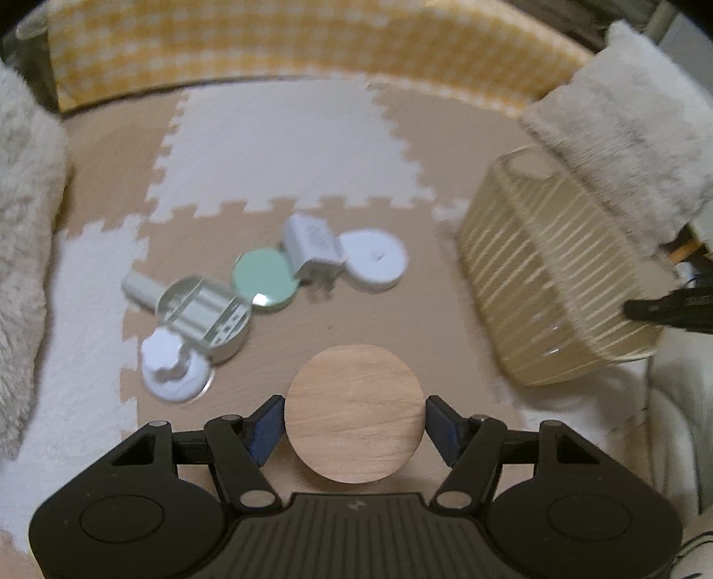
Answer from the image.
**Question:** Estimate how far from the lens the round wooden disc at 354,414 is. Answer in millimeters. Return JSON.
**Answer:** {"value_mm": 138}

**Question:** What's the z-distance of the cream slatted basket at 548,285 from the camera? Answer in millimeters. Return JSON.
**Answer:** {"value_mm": 186}

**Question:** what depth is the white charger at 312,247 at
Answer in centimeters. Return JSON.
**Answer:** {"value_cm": 22.9}

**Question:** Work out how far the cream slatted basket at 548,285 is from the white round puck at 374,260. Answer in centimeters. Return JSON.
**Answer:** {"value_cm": 13.2}

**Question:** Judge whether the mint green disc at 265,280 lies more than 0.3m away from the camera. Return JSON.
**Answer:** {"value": false}

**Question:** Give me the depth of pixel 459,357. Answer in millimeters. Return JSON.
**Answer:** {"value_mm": 254}

